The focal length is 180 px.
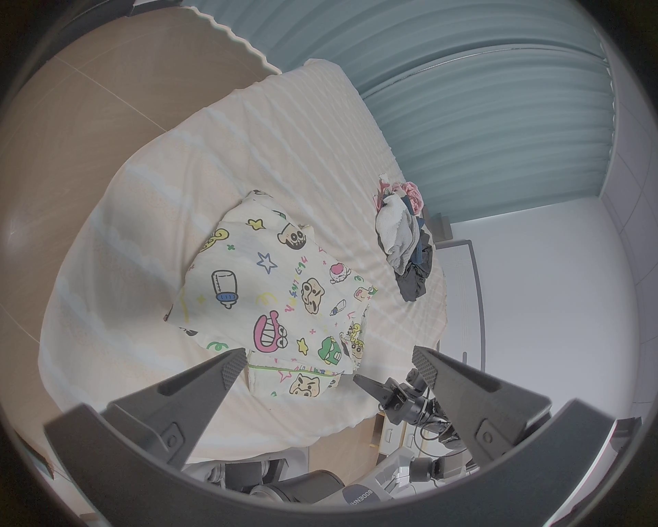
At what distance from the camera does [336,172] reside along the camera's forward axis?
16.95 inches

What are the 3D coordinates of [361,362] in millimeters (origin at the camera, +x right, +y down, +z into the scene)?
(76, 234, 386)

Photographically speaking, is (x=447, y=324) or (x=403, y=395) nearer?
(x=403, y=395)

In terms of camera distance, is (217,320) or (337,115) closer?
(217,320)

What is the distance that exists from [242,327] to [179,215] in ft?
0.450

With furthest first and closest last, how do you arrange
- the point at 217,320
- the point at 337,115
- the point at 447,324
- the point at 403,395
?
the point at 447,324
the point at 337,115
the point at 403,395
the point at 217,320

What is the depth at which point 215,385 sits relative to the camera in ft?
0.209

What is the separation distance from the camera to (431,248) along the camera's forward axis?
0.732 m

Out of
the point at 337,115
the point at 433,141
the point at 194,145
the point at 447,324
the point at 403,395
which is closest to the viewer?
the point at 194,145

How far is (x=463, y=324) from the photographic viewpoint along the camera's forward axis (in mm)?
1353

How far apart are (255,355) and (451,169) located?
6.312 ft

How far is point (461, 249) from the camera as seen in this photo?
5.539 ft

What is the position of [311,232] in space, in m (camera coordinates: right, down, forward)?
(-0.029, -0.049, 0.283)

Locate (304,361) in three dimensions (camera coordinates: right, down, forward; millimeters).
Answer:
(-32, 129, 216)

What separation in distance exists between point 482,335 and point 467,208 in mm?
1370

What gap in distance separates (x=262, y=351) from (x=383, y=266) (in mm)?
478

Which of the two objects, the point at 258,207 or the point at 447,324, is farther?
the point at 447,324

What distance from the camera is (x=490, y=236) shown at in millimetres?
1529

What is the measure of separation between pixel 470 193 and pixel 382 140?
4.086ft

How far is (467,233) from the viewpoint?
5.684ft

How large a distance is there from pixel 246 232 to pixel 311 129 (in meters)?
0.355

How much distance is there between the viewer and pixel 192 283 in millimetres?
141

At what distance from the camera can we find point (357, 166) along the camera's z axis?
0.546m
